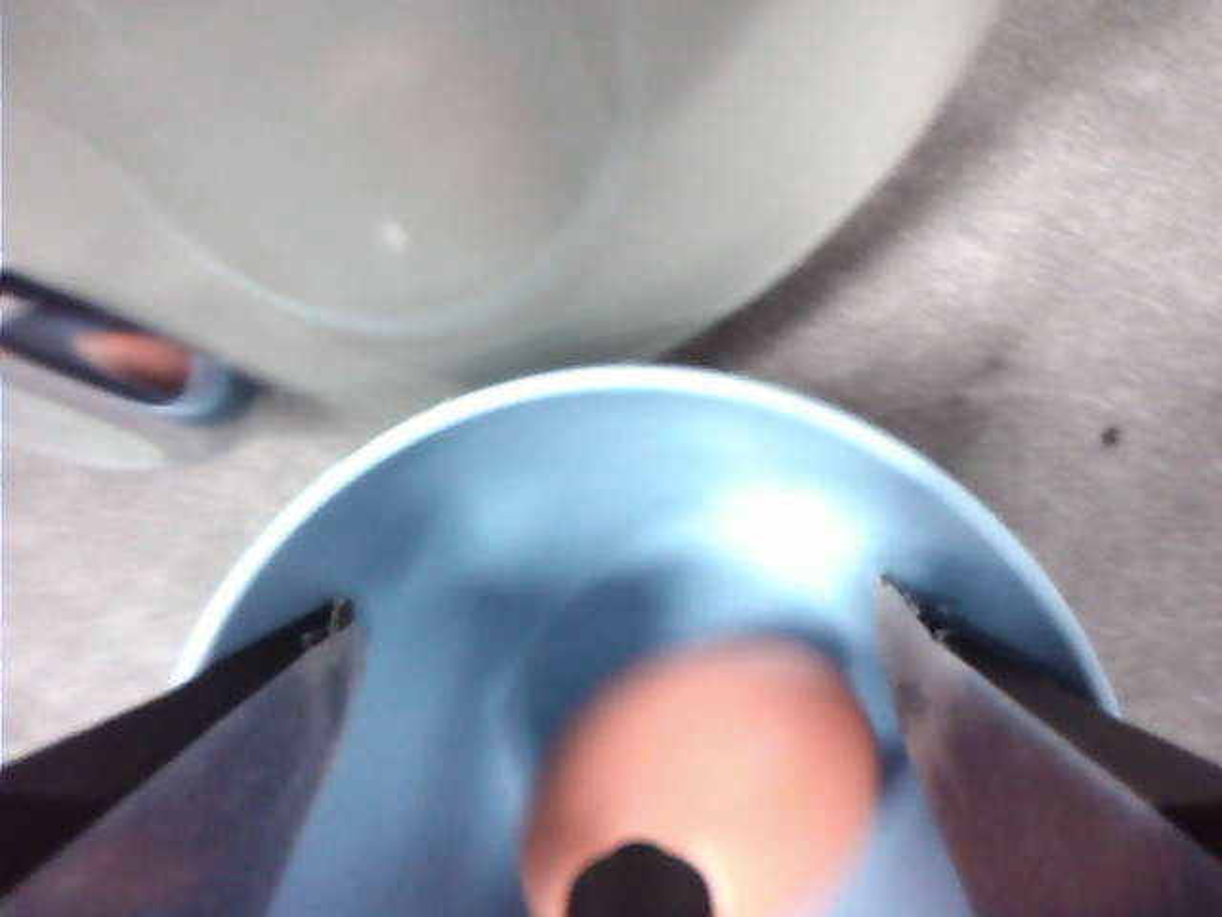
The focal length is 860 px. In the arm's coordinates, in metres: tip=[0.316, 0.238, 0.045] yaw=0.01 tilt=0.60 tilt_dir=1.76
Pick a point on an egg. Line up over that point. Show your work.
Egg: pixel (707, 765)
Where the gripper would land: (635, 624)
Gap right in the image ≈ 0.013 m
Gap up in the image ≈ -0.020 m
Image right, in the arm's axes = (cos(yaw), sin(yaw)) = (cos(0.01), sin(0.01)) = (1.000, 0.010)
Image up, in the arm's axes = (-sin(yaw), cos(yaw)) = (-0.010, 1.000)
Move = gap right · image right + gap up · image up = 0.013 · (1.000, 0.010) + (-0.020) · (-0.010, 1.000) = (0.013, -0.020) m
New position = tip + move = (0.316, 0.238) + (0.013, -0.020) = (0.329, 0.218) m
Length of the move = √(0.013² + (-0.020)²) = 0.024 m
Lined up to begin with (within 0.02 m)? 0.024 ≥ 0.02, so no
